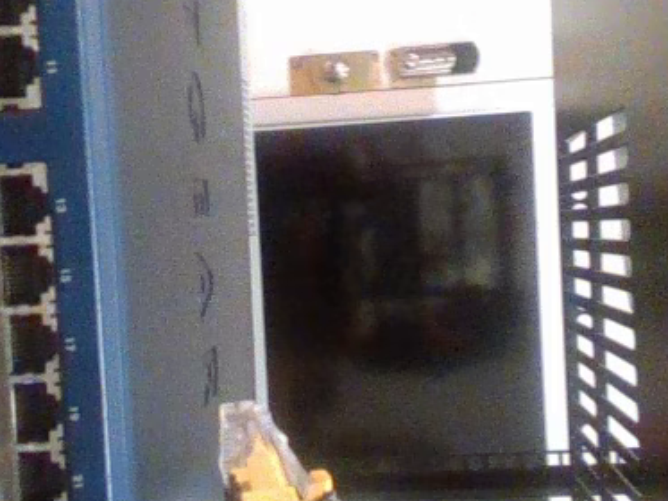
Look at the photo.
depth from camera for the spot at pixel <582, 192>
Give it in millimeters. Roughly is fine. About 550 mm from the camera.
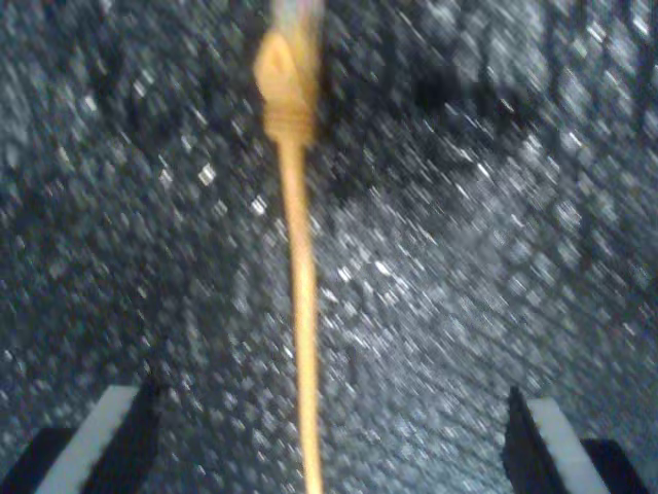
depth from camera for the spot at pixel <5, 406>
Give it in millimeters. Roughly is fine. About 224 mm from the camera.
